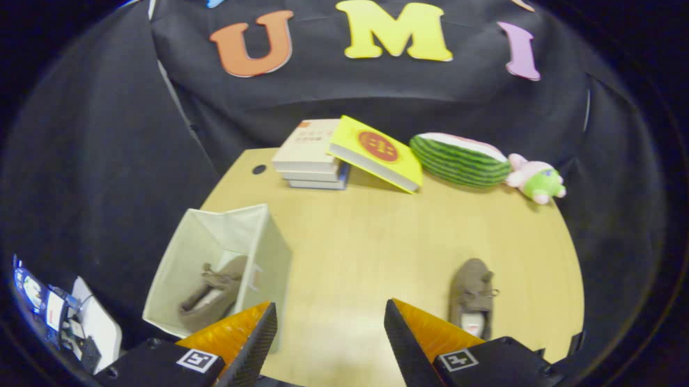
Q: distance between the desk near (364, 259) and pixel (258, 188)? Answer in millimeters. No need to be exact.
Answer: 433 millimeters.
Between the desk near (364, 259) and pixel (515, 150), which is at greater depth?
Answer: Pixel (515, 150).
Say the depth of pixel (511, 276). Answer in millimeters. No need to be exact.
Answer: 367 millimeters.
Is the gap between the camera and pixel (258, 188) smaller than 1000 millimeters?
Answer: Yes.
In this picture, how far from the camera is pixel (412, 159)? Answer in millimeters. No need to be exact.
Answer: 646 millimeters.
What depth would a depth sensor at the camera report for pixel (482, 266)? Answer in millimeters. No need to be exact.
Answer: 360 millimeters.
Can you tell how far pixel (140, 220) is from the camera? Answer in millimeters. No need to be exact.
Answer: 682 millimeters.
